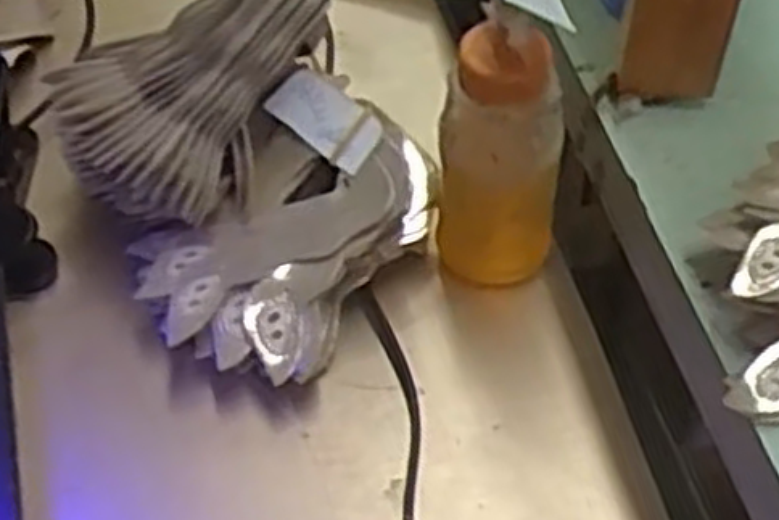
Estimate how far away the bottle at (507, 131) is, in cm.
46.8
